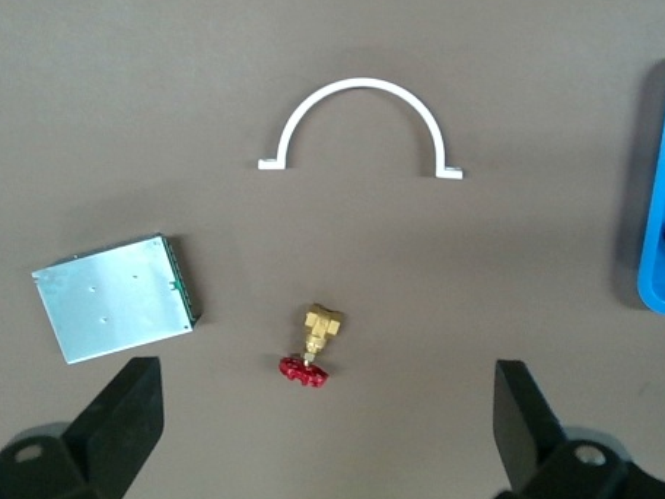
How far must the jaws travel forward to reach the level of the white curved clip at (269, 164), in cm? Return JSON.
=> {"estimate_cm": 38.2}
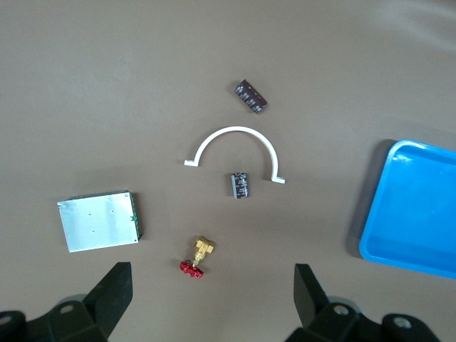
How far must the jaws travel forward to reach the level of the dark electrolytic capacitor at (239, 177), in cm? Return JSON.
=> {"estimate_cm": 37.0}
